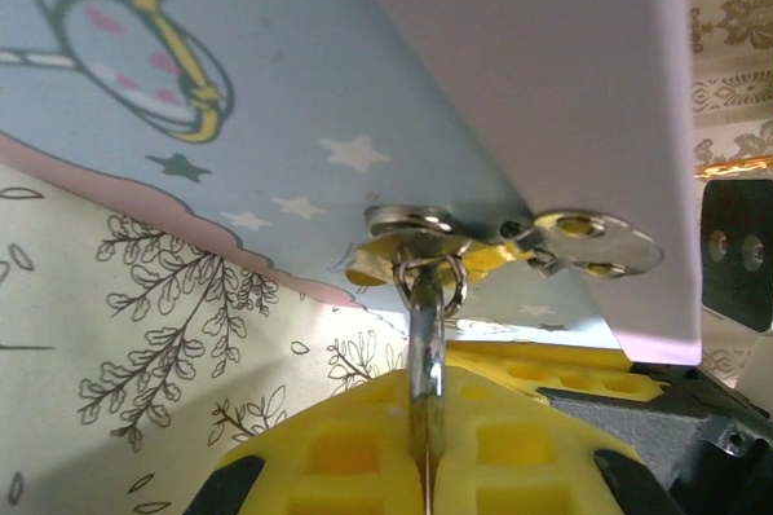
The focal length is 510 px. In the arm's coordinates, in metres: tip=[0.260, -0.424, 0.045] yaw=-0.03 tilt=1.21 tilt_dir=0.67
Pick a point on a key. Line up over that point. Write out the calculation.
Key: pixel (425, 347)
Where the gripper would land: (306, 387)
Offset right in the picture ≈ -0.024 m (as if seen from straight overhead; perspective puts the point's pixel right of the landing spot)
Offset up in the picture ≈ 0.011 m
Picture right, in the arm's axes = (cos(yaw), sin(yaw)) = (cos(-0.03), sin(-0.03)) = (1.000, -0.030)
Picture up, in the arm's axes = (-sin(yaw), cos(yaw)) = (0.030, 1.000)
Move = offset right · picture right + offset up · picture up = -0.024 · (1.000, -0.030) + 0.011 · (0.030, 1.000) = (-0.024, 0.012) m
Goal = tip + move = (0.260, -0.424) + (-0.024, 0.012) = (0.236, -0.412) m
Distance to move = √((-0.024)² + 0.012²) = 0.027 m
Lined up already (within 0.02 m)? 0.027 ≥ 0.02, so no
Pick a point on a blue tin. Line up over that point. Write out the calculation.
Blue tin: pixel (260, 56)
Where the gripper would land: (306, 387)
Offset right in the picture ≈ -0.057 m
Offset up in the picture ≈ 0.039 m
Picture right, in the arm's axes = (cos(yaw), sin(yaw)) = (cos(-0.03), sin(-0.03)) = (1.000, -0.030)
Picture up, in the arm's axes = (-sin(yaw), cos(yaw)) = (0.030, 1.000)
Move = offset right · picture right + offset up · picture up = -0.057 · (1.000, -0.030) + 0.039 · (0.030, 1.000) = (-0.056, 0.041) m
Goal = tip + move = (0.260, -0.424) + (-0.056, 0.041) = (0.204, -0.383) m
Distance to move = √((-0.056)² + 0.041²) = 0.069 m
Lined up already (within 0.02 m)? 0.069 ≥ 0.02, so no
